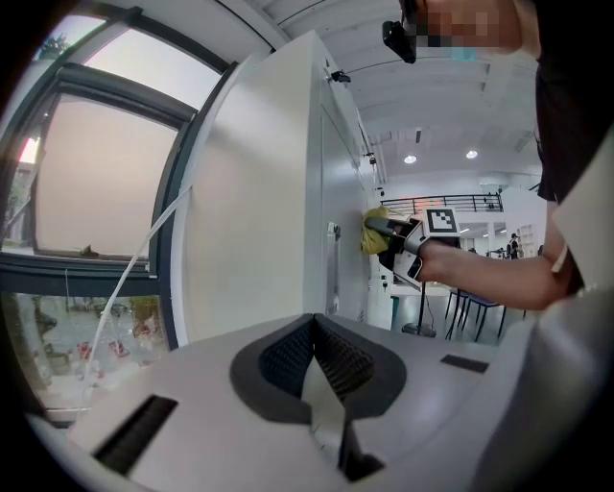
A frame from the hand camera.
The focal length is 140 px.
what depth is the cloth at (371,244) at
309 mm
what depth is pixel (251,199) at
158 mm
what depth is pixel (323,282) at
146 mm
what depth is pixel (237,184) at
182 mm
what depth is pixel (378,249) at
305 mm
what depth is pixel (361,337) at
70 mm
